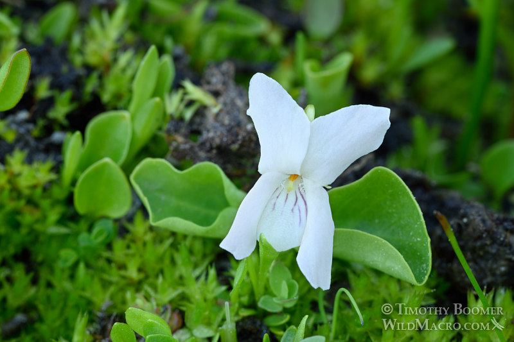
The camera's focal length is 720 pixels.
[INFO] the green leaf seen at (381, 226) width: 8 mm
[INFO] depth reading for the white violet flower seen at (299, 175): 62 mm
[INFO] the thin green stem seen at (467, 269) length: 12 mm
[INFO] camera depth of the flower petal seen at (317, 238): 58 mm
